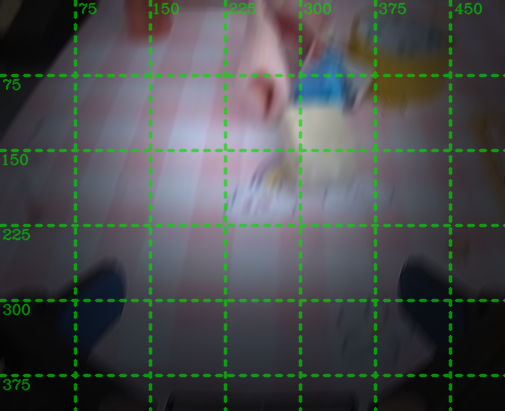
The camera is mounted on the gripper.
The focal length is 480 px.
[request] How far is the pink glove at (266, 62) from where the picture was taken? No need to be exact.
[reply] about 0.30 metres
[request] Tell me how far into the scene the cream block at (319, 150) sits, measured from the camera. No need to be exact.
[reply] about 0.28 metres
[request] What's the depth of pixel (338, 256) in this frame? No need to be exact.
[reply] about 0.27 metres
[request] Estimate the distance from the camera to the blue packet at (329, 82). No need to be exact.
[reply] about 0.33 metres
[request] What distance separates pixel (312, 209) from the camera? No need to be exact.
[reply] about 0.29 metres
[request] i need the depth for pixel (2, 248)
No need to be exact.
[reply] about 0.27 metres
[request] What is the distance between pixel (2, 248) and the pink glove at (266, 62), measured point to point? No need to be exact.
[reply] about 0.21 metres
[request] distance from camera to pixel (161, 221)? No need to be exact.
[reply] about 0.28 metres
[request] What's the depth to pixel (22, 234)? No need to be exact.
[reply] about 0.27 metres
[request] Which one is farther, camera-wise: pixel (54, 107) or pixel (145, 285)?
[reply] pixel (54, 107)
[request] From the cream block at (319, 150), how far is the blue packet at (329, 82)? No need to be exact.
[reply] about 0.07 metres
